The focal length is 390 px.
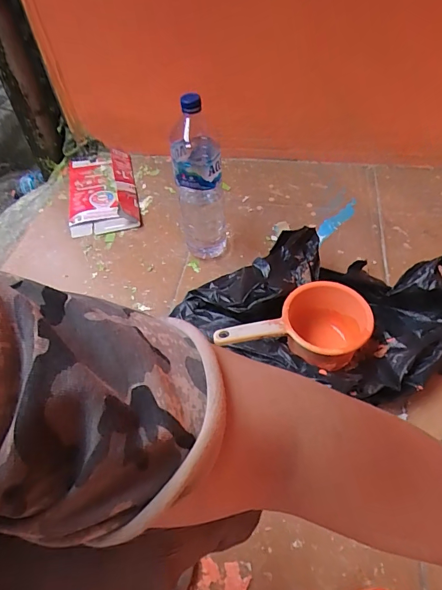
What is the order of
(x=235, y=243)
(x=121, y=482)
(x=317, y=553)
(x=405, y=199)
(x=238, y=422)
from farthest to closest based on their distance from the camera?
(x=405, y=199)
(x=235, y=243)
(x=317, y=553)
(x=238, y=422)
(x=121, y=482)

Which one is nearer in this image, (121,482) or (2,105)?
(121,482)

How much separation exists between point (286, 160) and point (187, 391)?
99.8cm

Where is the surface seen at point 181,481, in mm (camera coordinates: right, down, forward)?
(-14, 68, 144)

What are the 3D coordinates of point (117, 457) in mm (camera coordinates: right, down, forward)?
(-35, 55, 133)

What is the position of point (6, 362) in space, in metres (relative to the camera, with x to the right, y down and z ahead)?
(-0.070, 0.022, 0.127)

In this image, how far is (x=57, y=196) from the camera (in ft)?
3.363

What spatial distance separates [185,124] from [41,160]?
2.471 feet

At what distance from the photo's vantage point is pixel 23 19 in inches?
33.38

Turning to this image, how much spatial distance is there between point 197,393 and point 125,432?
1.41 inches

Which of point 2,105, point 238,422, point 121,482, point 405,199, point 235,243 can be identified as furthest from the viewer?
point 2,105

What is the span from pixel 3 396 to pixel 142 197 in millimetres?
926

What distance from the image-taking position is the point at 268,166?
1042 mm

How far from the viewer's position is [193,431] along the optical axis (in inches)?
6.00

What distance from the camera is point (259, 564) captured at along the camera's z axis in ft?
1.566

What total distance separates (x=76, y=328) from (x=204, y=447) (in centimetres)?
6.8

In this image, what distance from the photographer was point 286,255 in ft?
2.215

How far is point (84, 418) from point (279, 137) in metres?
1.139

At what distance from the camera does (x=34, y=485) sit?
13.3cm

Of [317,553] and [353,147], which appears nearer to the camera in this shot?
[317,553]

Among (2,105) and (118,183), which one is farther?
(2,105)

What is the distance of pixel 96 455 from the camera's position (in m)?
0.130

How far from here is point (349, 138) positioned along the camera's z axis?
107.2 centimetres
